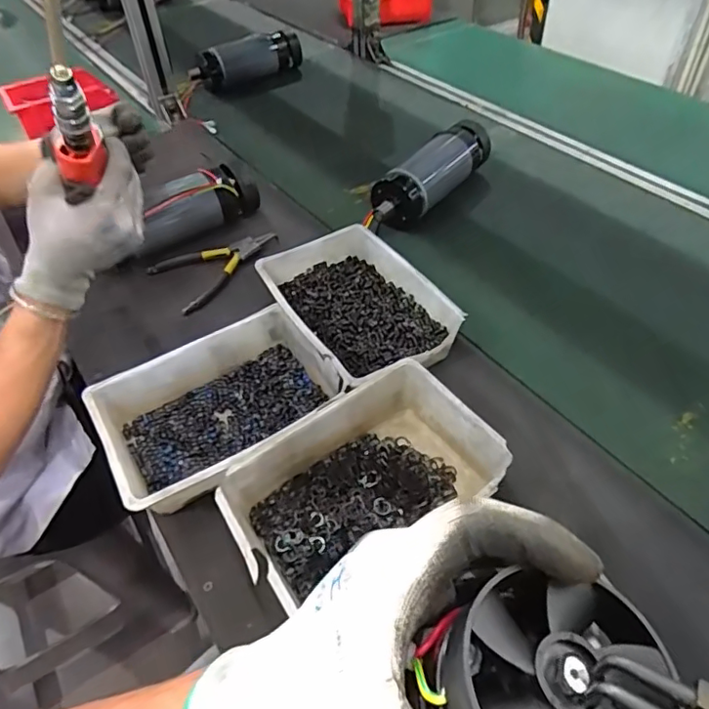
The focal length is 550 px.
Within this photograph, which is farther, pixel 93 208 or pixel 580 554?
pixel 93 208

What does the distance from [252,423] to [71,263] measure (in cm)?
20.9

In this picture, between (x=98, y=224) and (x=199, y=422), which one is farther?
(x=199, y=422)

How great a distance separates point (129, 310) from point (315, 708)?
0.556 m

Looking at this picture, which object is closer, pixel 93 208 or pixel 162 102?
pixel 93 208

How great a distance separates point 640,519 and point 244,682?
361 millimetres

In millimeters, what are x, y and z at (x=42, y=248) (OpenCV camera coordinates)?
(-264, -90, 464)

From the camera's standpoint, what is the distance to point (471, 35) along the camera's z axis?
4.112 ft

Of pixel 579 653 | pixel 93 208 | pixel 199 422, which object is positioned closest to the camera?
pixel 579 653

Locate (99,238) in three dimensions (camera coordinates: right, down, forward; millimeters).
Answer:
(-210, -95, 452)

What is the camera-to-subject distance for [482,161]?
827mm

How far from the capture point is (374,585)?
8.01 inches

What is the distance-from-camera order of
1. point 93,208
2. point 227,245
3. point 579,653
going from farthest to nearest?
point 227,245, point 93,208, point 579,653

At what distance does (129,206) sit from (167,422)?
19.8cm

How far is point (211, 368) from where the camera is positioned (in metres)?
0.555

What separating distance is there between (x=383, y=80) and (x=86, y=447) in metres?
0.873

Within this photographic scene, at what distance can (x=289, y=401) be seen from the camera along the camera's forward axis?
53.8 cm

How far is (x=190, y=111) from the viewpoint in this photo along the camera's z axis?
41.77 inches

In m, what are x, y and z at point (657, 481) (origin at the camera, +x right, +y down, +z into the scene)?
(0.261, 0.110, 0.473)

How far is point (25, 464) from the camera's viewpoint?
2.055ft

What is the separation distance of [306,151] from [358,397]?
66.5cm

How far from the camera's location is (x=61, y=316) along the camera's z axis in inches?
19.44

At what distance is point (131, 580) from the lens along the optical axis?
102.6 centimetres
